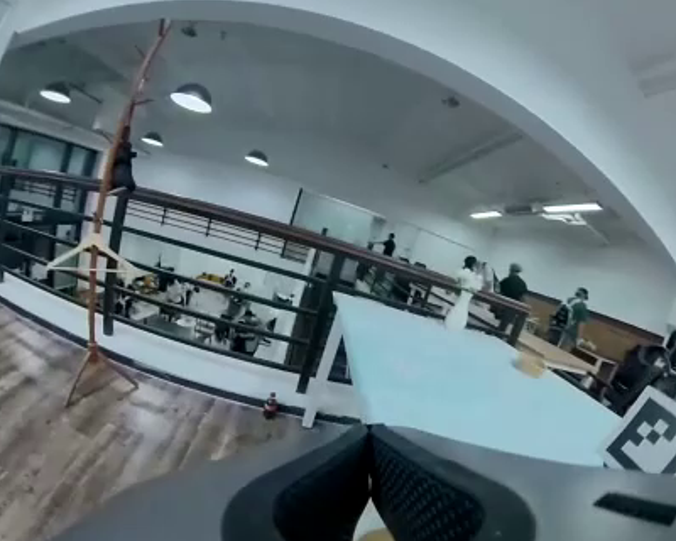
1. Let me know the depth of the spot at pixel (479,87).
Around 1.21 metres
2. From this vantage point, how far off is the spot at pixel (276,431)?
Around 1.12 metres
3. The spot at pixel (423,87) further away than the spot at pixel (245,218)?
Yes
4. For this image, is the camera closer to the spot at pixel (186,359) or not, when compared with the spot at pixel (350,81)?
Yes
5. Along the viewing direction, how far away is the spot at pixel (223,406)?
Around 1.19 metres
6. Length of the straight line joining the spot at pixel (479,87) and the spot at pixel (350,81)?
Around 3.20 metres
